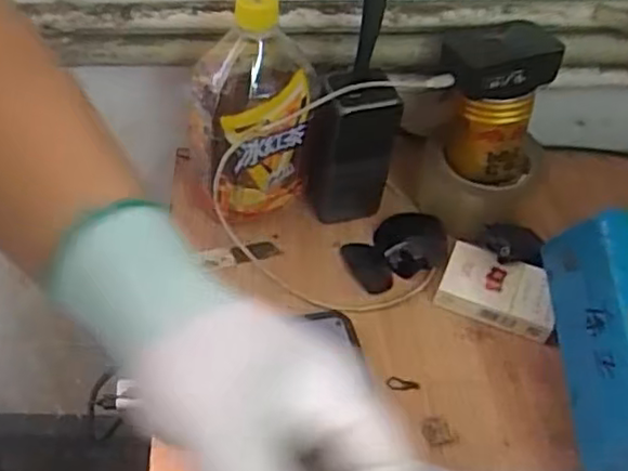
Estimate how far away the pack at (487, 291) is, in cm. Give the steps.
Endpoints: (440, 278), (555, 317)
Real size ≈ 9.6 cm
Size in the image = √((555 − 440)² + (317 − 278)²) = 121 px
Focal length ≈ 700 px
Depth = focal length × real size / size in the image = 700 × 9.6 / 121 = 55.5 cm
